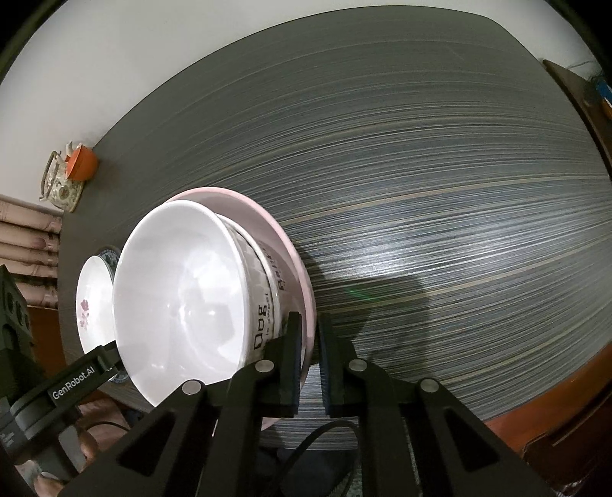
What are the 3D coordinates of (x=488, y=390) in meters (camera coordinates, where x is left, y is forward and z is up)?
(-0.165, 0.142, -0.119)

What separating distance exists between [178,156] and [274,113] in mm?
135

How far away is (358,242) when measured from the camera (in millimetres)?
184

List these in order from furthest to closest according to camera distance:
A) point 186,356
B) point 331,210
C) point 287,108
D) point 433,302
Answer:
point 287,108 > point 331,210 > point 433,302 > point 186,356

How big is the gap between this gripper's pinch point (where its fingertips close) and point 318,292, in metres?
0.061

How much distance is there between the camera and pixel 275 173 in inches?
8.35

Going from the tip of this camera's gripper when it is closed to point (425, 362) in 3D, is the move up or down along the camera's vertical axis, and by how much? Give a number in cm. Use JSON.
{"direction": "down", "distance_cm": 4.6}

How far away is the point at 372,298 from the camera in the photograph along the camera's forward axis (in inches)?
7.03

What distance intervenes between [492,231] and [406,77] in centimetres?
19.5

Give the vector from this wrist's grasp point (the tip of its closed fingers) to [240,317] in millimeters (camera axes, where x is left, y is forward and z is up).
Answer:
(42, 11, 1)

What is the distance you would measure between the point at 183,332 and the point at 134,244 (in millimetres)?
69

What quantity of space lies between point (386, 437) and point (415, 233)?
16.0 cm

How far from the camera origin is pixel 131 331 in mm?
123

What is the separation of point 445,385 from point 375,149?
21.7cm

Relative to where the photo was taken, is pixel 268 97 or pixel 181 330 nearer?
pixel 181 330

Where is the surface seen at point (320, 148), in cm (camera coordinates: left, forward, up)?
(-1.3, 20.5, 10.5)

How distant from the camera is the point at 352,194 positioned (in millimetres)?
192

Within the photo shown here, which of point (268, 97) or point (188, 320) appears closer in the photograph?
point (188, 320)

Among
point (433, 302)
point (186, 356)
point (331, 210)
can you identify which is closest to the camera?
point (186, 356)

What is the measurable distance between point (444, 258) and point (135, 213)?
0.364m

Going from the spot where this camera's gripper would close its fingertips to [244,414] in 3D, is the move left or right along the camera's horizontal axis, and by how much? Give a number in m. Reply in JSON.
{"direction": "left", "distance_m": 0.018}

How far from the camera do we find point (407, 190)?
7.16 inches

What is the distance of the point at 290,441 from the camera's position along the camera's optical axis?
17.7 cm

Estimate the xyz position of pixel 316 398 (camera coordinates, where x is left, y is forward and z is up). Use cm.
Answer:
(-0.9, 17.7, -11.7)

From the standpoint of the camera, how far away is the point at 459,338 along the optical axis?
0.157m

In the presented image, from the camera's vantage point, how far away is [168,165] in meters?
0.254

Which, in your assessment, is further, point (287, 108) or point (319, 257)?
point (287, 108)
